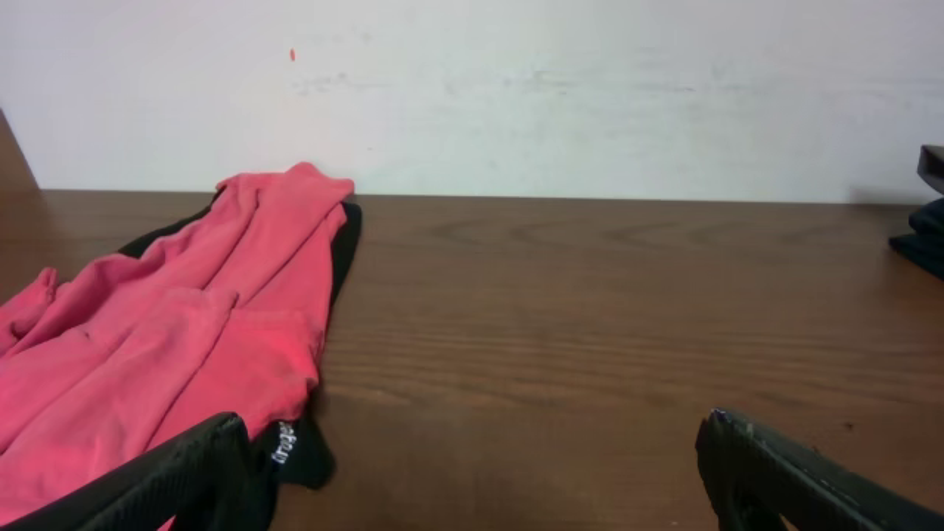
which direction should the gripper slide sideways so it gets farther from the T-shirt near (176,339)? Right
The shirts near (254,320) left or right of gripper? Left
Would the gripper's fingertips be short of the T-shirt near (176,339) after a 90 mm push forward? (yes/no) Yes
